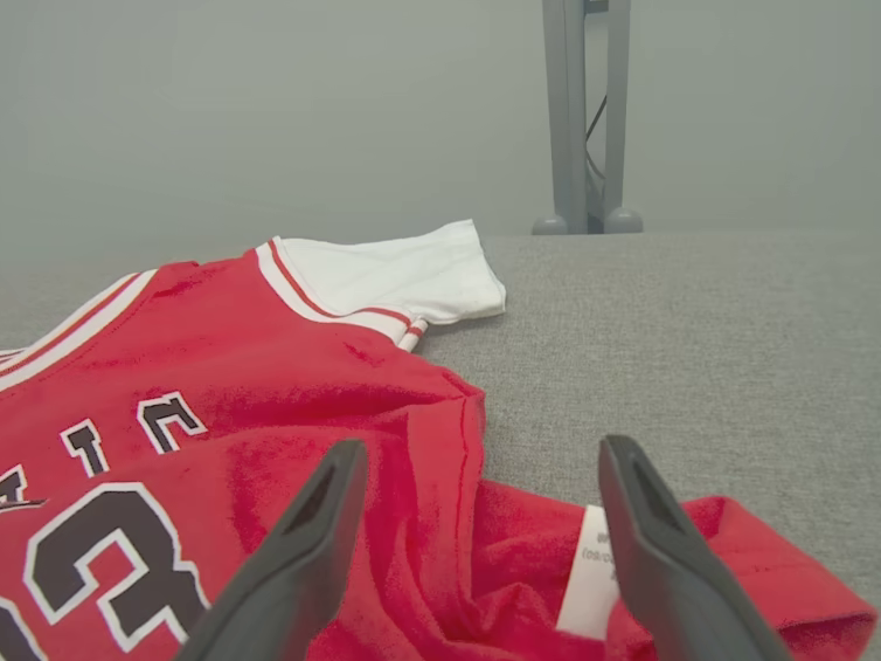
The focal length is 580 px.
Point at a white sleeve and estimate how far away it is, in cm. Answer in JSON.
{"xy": [416, 279], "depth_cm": 28.0}
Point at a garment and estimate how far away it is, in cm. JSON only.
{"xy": [1, 522], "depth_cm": 16.7}
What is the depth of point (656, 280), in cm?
27.8
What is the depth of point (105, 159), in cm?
63.2
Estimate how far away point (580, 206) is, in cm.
60.2
